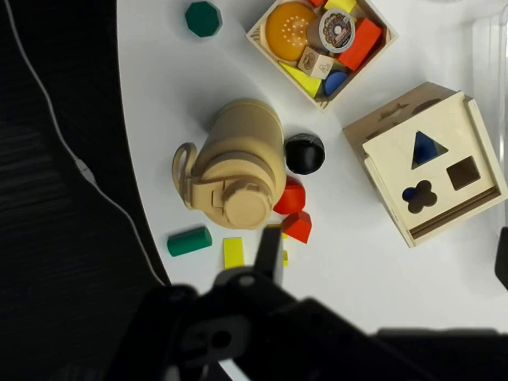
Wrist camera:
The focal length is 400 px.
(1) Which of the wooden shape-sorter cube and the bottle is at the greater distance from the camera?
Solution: wooden shape-sorter cube
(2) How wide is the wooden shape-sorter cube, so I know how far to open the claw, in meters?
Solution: 0.144
